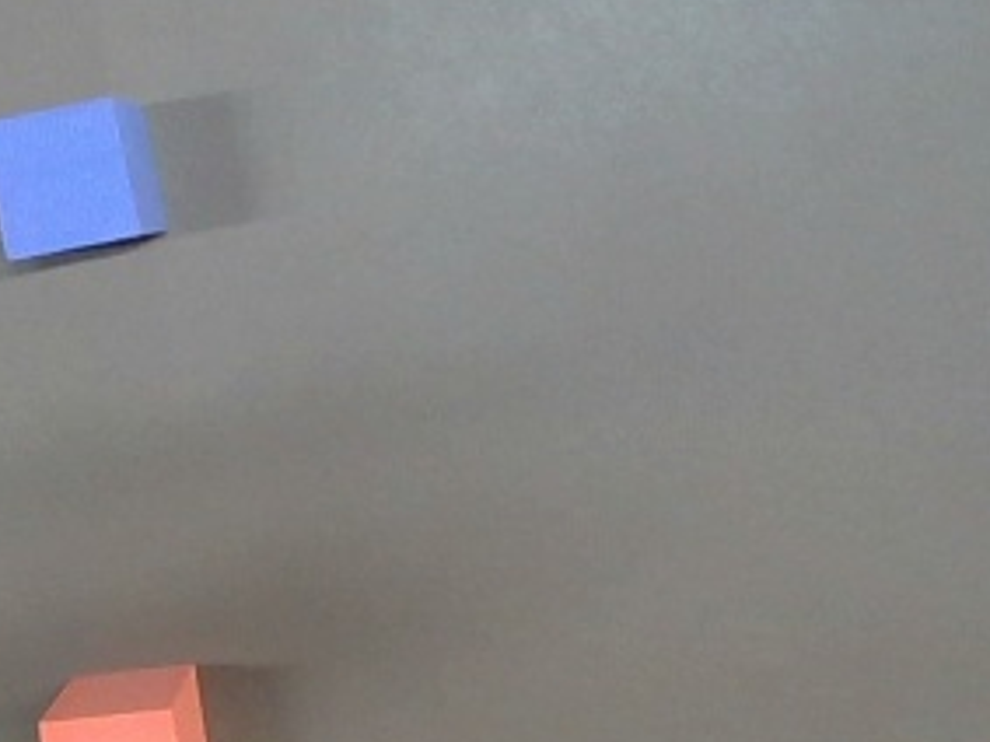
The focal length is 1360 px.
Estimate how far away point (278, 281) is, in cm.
64.0
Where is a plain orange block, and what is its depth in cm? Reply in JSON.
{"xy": [124, 736], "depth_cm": 60.8}
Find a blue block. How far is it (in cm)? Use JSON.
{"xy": [68, 169], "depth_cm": 57.6}
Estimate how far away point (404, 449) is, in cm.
65.0
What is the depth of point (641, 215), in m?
0.631
